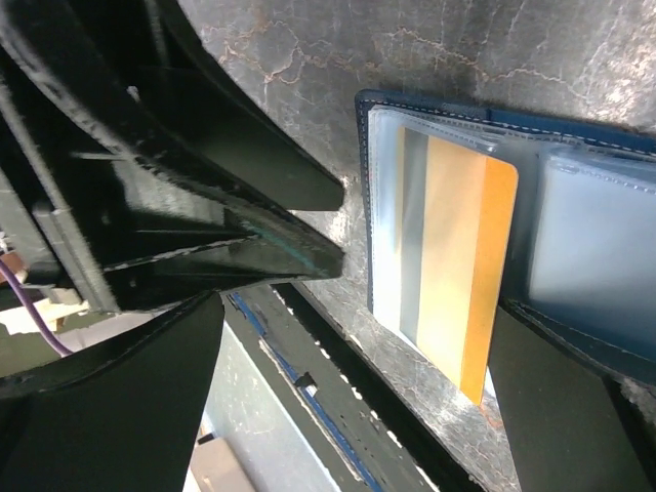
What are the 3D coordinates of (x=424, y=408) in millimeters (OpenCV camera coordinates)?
(46, 77, 207)

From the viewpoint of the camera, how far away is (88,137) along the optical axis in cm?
11.9

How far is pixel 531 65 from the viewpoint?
11.4cm

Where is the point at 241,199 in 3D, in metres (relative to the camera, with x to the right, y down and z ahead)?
(-0.027, -0.014, 0.139)

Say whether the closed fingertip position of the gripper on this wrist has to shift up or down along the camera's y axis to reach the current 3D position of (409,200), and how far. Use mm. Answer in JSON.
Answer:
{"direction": "up", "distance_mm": 34}

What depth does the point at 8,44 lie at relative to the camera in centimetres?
9.1

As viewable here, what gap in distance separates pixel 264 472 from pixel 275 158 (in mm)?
447

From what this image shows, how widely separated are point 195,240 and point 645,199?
0.126 m

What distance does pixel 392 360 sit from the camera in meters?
0.218

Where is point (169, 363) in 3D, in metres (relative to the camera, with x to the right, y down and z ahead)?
(-0.038, 0.028, 0.108)

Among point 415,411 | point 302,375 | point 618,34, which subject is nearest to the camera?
point 618,34

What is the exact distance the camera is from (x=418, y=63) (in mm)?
146

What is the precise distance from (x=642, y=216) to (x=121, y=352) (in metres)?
0.115

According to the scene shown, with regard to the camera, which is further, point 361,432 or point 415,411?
point 361,432

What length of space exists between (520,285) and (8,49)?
0.431 feet

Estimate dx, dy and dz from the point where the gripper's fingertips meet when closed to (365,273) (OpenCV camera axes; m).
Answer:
(0.010, -0.005, 0.065)

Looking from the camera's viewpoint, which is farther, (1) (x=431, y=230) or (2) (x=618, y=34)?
(1) (x=431, y=230)

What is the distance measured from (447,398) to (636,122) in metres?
0.134

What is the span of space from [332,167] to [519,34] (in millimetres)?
107

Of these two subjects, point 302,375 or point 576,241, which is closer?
point 576,241

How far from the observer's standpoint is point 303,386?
32.0 cm

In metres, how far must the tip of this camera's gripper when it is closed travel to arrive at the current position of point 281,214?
0.036

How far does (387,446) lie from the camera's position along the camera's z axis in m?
0.248

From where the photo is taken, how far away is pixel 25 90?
0.336 feet

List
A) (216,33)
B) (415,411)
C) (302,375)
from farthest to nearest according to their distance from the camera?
(302,375)
(216,33)
(415,411)

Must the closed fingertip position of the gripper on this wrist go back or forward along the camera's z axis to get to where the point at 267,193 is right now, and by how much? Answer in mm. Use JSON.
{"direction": "forward", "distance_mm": 43}

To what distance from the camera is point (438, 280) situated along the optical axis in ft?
0.486
